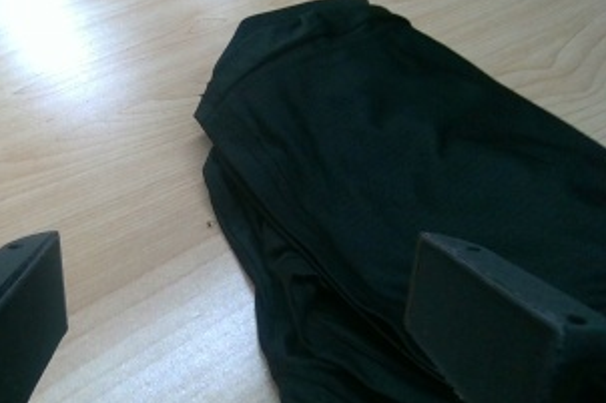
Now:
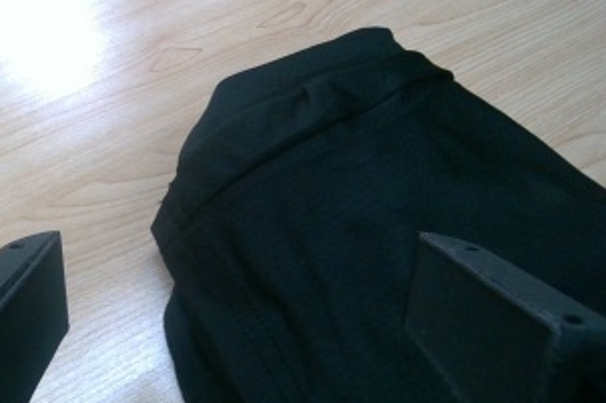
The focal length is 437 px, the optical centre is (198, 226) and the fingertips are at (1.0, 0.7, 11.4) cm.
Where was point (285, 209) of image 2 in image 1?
[285, 88]
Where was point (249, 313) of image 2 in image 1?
[261, 151]
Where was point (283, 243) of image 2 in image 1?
[284, 108]
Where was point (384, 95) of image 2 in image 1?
[354, 24]
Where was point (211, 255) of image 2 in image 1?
[236, 118]
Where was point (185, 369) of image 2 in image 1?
[217, 196]
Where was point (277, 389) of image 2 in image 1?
[280, 192]
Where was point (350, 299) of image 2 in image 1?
[330, 142]
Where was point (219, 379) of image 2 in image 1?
[241, 197]
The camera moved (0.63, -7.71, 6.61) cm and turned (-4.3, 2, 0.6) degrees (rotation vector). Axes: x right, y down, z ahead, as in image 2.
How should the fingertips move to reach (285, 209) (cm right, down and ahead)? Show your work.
Match in image 1: (285, 88)
Lens distortion: small
With the camera's turn undone = (285, 88) rotated by (4.3, -2, -0.6) degrees = (270, 51)
Parallax in y = 51 − 209 = -158 px
Pixels from centre = 51 − 226 = -175 px
Depth = (focal length × move down − pixels from centre × move ahead) ÷ parallax = (437 × (-7.71) − (-175) × 6.61) ÷ (-158) = (-3369.27 − (-1156.75)) ÷ (-158) = -2212.52 ÷ (-158) = 14.0 cm
Right of the camera = (x − centre x) × depth ÷ focal length = (285 − 198) × 14.0 ÷ 437 = 2.8 cm
Down from the camera = (y − centre y) × depth ÷ focal length = (209 − 226) × 14.0 ÷ 437 = -0.5 cm
Offset = (right, down, depth) − fingertips = (2.8, -0.5, 14.0) − (1.0, 0.7, 11.4) = (1.8, -1.2, 2.6) cm
Between the fingers? no
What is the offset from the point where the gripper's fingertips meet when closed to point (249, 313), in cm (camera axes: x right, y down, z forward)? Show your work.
Match in image 1: (261, 151)
Lens distortion: small
With the camera's turn undone = (261, 151) rotated by (4.3, -2, -0.6) degrees = (245, 117)
Parallax in y = 117 − 313 = -196 px
Pixels from centre = 117 − 226 = -109 px
Depth = (focal length × move down − pixels from centre × move ahead) ÷ parallax = (437 × (-7.71) − (-109) × 6.61) ÷ (-196) = (-3369.27 − (-720.49)) ÷ (-196) = -2648.78 ÷ (-196) = 13.5 cm
Right of the camera = (x − centre x) × depth ÷ focal length = (249 − 198) × 13.5 ÷ 437 = 1.6 cm
Down from the camera = (y − centre y) × depth ÷ focal length = (313 − 226) × 13.5 ÷ 437 = 2.7 cm
Offset = (right, down, depth) − fingertips = (1.6, 2.7, 13.5) − (1.0, 0.7, 11.4) = (0.6, 2.0, 2.1) cm
Between the fingers? no
